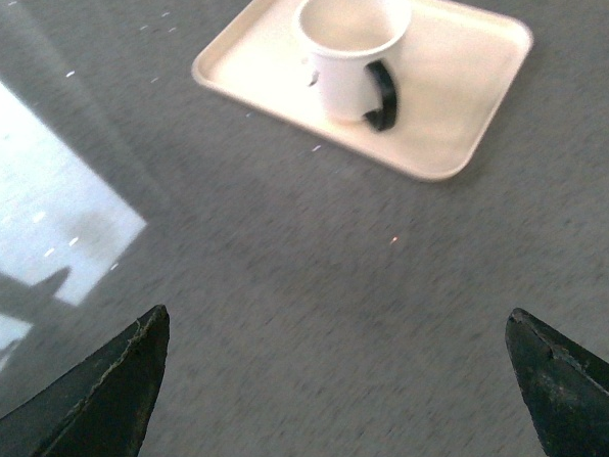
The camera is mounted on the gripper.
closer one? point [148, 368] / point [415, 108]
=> point [148, 368]
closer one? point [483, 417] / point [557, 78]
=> point [483, 417]
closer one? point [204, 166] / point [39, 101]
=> point [204, 166]
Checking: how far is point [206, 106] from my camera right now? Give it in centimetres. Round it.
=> 43
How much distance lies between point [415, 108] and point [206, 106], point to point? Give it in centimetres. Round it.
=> 21
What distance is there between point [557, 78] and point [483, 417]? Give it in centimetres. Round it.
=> 33
